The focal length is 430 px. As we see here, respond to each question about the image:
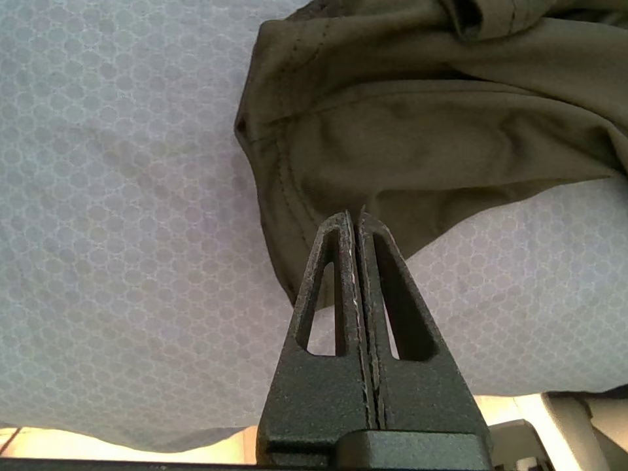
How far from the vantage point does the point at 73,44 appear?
174 millimetres

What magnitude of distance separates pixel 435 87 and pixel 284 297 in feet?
0.350

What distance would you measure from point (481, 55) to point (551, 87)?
1.22 inches

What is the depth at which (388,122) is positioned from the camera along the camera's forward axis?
0.171m

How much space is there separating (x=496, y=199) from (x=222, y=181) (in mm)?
117

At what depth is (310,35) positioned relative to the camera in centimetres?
15.1

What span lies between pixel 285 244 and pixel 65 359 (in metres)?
0.115

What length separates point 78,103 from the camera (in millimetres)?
174

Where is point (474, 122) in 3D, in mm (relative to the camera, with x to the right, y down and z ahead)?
(65, -46, 172)

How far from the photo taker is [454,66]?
165mm

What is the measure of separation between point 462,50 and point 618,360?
179mm

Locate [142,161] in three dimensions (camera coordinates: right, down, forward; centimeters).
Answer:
(-7.1, -3.0, 17.6)

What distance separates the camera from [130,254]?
179 mm

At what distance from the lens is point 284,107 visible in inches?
6.47

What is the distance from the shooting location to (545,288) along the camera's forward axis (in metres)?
0.199

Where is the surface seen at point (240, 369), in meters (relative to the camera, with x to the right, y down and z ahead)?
(-0.034, 0.062, 0.196)

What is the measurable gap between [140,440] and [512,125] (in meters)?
0.239

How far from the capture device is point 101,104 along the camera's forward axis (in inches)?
6.85
